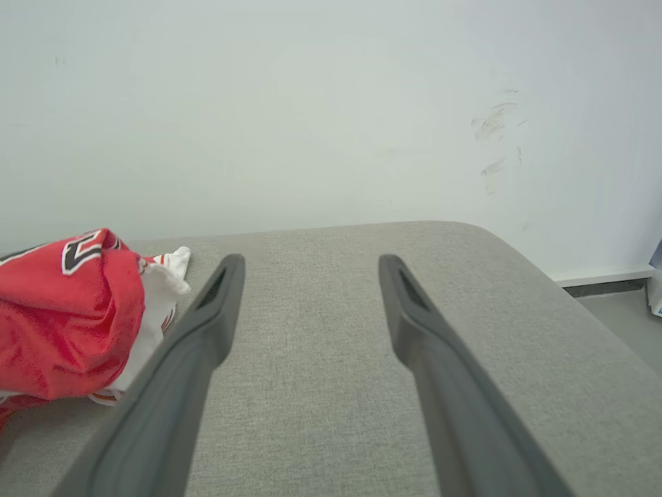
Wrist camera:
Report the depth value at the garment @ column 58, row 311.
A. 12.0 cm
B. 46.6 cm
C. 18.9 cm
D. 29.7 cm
C
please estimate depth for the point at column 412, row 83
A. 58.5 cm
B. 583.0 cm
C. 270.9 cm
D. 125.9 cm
A
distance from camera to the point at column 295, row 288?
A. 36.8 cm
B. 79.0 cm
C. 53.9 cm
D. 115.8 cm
A
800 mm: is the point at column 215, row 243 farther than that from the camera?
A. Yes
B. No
B
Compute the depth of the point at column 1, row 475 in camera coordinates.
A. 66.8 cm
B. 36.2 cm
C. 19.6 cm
C
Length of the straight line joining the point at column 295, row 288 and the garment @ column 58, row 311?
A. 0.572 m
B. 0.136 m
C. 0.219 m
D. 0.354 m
C
